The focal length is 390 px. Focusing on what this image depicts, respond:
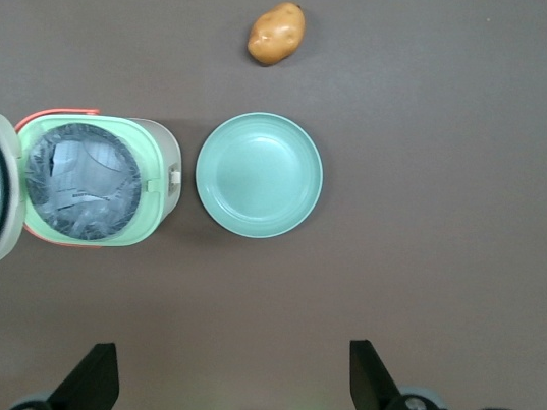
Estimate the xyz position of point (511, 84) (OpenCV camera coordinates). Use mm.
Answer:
(369, -187, 613)

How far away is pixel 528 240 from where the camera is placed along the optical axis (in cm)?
66.5

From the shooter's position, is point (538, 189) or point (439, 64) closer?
point (439, 64)

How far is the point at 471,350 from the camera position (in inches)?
27.81

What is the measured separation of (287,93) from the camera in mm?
612

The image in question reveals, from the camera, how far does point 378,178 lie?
0.64 m

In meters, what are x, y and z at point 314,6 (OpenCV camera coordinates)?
(0.061, -0.299, 0.587)

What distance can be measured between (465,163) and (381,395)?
24.10 inches

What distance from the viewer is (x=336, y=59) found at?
0.60 metres

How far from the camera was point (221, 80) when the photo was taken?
0.61 m

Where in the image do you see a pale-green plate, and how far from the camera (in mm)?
(258, 173), 630 mm

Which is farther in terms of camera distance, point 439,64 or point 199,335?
point 199,335

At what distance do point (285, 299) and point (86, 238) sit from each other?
1.154 feet

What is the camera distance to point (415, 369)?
714 mm

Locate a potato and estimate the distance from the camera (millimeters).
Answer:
(277, 34), 543 millimeters

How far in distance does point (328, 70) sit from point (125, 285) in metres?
0.49

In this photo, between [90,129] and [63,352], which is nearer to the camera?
[90,129]

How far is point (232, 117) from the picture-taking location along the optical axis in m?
0.62

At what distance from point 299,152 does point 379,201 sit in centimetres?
15.6

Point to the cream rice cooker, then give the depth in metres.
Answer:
[96,186], 0.455 metres
